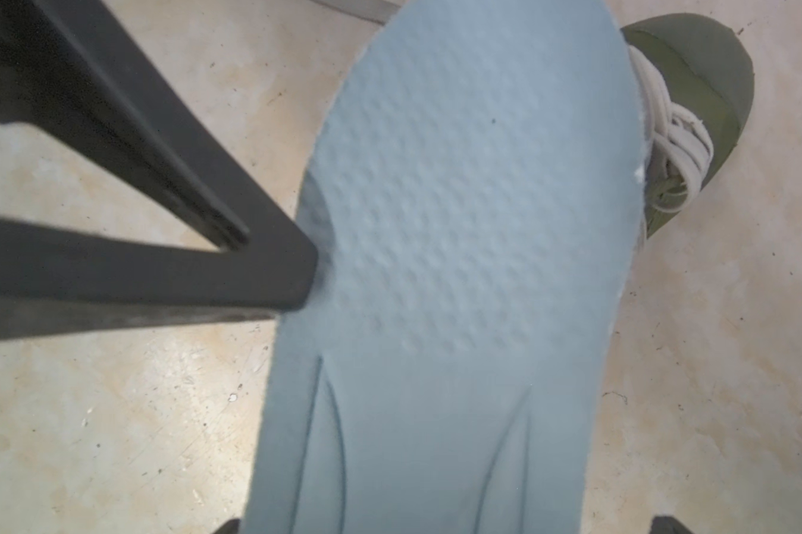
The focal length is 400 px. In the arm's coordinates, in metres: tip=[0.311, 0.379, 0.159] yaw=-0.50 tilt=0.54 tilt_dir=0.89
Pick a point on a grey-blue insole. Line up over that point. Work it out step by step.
Grey-blue insole: at (467, 214)
Spot straight below the gripper: (428, 399)
Offset right in the picture ≈ 0.000 m
Offset up in the picture ≈ 0.063 m
Picture right, in the arm's axes = (cos(yaw), sin(yaw)) = (cos(-0.50), sin(-0.50)) = (0.878, -0.479)
Picture up, in the arm's axes = (-sin(yaw), cos(yaw)) = (0.479, 0.878)
Move = offset right · picture right + offset up · picture up = 0.000 · (0.878, -0.479) + 0.063 · (0.479, 0.878) = (0.030, 0.055) m
Goal = tip + move = (0.311, 0.379) + (0.030, 0.055) = (0.341, 0.434) m
Distance to move = √(0.030² + 0.055²) = 0.063 m
Lined up before moving (within 0.02 m)? 0.063 ≥ 0.02, so no
